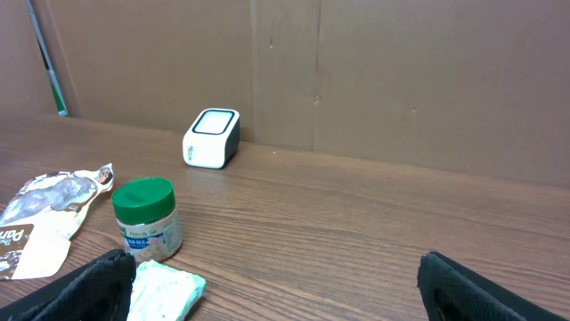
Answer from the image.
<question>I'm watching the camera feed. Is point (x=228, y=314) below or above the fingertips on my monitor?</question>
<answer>below</answer>
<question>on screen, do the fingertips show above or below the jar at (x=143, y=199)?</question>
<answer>below</answer>
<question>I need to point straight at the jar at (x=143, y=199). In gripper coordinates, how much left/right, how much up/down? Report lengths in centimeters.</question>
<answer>15.5 left, 10.2 down</answer>
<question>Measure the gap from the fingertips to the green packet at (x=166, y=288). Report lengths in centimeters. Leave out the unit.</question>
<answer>22.6</answer>
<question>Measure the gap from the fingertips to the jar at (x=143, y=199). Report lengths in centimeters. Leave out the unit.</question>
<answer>27.2</answer>
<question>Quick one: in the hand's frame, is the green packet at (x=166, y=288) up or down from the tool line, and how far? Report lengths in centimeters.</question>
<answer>15.3 down</answer>
